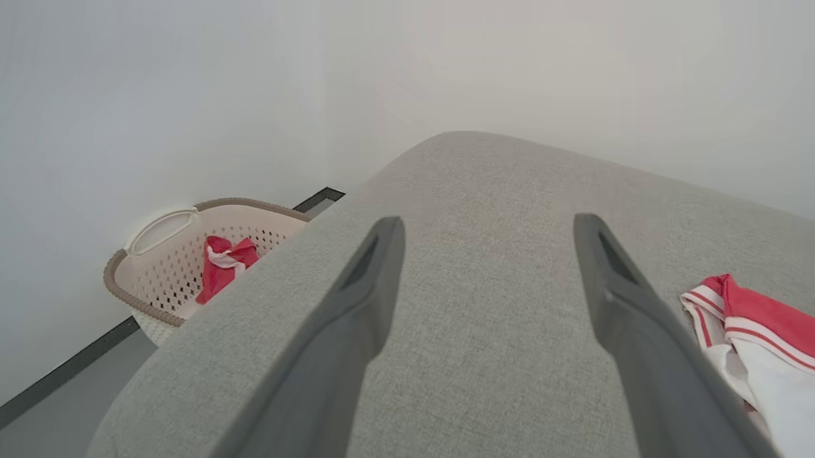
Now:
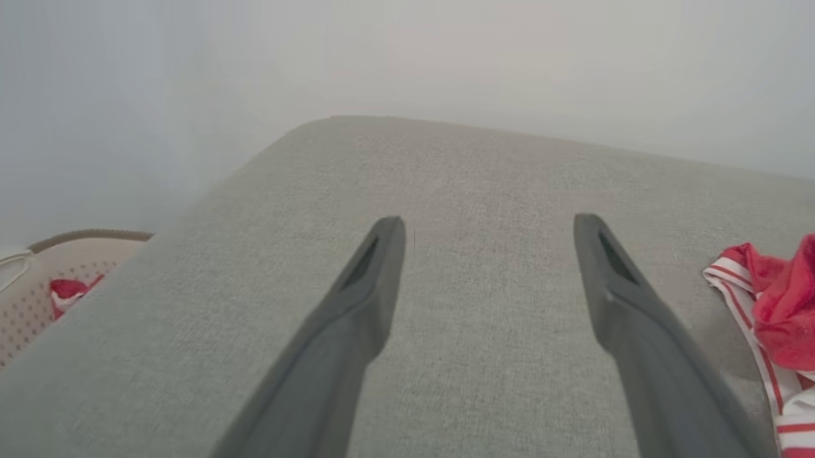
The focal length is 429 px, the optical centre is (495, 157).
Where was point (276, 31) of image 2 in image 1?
[415, 47]
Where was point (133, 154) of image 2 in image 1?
[282, 138]
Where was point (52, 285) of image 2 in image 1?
[207, 240]
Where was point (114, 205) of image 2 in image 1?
[260, 180]
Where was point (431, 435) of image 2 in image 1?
[560, 425]
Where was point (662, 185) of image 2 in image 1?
[780, 238]
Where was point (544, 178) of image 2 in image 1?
[661, 214]
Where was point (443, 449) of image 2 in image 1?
[569, 439]
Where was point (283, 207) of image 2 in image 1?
[428, 205]
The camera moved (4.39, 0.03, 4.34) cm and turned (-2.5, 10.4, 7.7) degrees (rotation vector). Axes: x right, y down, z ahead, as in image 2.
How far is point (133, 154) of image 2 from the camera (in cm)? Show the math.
Same point in image 1: (282, 138)
Lens distortion: too large to triangulate
Depth by eye ~ 71.1 cm
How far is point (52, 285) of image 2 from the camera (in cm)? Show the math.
Same point in image 1: (207, 240)
Lens distortion: too large to triangulate
Depth by eye ~ 57.6 cm
